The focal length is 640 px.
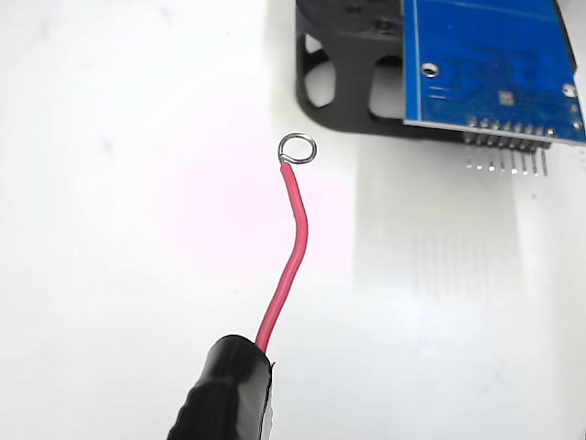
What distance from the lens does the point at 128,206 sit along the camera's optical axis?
0.333 meters

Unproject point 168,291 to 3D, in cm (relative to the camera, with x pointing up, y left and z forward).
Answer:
(-3.5, 7.0, 30.7)

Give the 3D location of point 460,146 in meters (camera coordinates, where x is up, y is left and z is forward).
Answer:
(0.043, -0.086, 0.352)

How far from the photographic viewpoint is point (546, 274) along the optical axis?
310mm

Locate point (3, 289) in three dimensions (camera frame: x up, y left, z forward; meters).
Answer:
(-0.037, 0.169, 0.306)

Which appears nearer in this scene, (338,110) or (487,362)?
(487,362)

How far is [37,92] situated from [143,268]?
16.4 centimetres

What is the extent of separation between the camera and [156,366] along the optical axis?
287mm

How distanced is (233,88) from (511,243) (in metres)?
0.188

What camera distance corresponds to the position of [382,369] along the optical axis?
286 millimetres

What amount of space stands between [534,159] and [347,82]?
0.118 m

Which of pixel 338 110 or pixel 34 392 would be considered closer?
pixel 34 392

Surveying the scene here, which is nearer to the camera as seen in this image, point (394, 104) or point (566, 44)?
point (566, 44)

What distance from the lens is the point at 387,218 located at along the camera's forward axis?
12.92 inches

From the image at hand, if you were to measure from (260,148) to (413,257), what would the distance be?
105mm

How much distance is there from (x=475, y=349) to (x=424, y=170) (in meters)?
0.106

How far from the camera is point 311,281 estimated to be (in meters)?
0.310

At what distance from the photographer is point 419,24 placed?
30.0 cm

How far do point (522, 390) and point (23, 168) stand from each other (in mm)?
308

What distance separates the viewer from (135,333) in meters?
0.295

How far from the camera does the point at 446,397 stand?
10.95 inches
